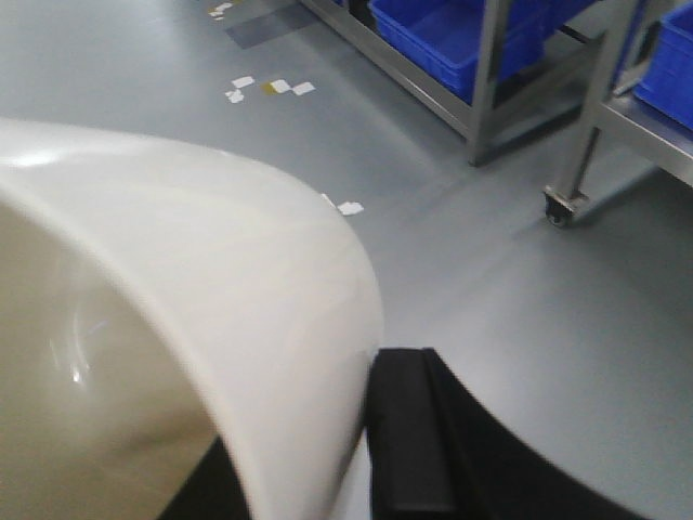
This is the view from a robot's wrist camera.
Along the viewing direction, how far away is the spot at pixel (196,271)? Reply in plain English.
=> Maybe 0.09 metres.
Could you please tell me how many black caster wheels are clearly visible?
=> One
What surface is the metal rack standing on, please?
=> A grey floor
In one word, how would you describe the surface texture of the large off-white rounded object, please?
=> Smooth
